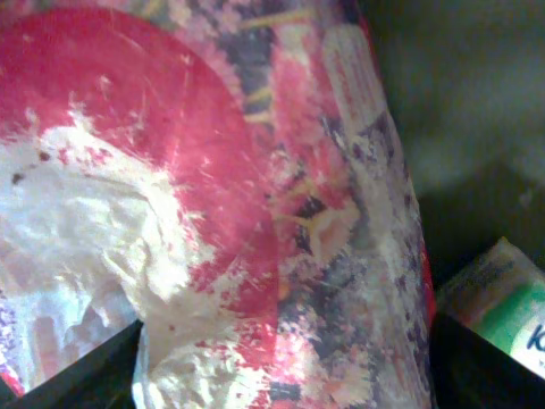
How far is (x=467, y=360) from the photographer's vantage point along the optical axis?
7.1 cm

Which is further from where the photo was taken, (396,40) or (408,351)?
(396,40)

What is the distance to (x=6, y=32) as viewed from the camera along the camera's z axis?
7.9 centimetres

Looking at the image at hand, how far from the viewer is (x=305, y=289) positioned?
75 millimetres

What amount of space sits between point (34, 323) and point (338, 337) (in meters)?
0.07

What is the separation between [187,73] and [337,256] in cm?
4.6

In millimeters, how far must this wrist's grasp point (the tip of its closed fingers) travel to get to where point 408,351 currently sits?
31

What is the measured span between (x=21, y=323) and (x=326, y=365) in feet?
0.24

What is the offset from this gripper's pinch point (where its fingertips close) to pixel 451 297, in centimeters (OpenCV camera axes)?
(5.3, -0.4, 2.2)

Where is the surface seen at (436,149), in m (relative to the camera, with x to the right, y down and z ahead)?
(0.051, -0.017, 0.112)

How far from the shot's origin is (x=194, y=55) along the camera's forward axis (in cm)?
7.1

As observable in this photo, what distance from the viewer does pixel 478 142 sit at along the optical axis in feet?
0.35

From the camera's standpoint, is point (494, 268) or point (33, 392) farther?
point (494, 268)

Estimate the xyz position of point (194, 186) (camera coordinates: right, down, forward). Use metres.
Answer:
(-0.015, -0.004, 0.075)

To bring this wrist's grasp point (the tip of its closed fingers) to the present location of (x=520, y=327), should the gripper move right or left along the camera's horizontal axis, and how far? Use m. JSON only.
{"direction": "right", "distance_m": 0.064}

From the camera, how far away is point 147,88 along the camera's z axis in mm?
74

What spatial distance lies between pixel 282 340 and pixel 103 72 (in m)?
0.07

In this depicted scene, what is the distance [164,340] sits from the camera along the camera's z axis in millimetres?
81

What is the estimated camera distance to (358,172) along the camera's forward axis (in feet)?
0.24

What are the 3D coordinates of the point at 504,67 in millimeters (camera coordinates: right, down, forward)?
(65, -38, 98)

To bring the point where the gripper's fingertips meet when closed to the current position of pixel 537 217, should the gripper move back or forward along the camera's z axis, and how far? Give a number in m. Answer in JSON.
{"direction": "forward", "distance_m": 0.020}

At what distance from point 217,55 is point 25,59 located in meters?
0.04

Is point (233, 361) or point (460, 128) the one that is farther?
point (460, 128)

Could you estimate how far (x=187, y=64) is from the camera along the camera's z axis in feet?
0.23

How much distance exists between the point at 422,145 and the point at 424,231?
0.099 ft
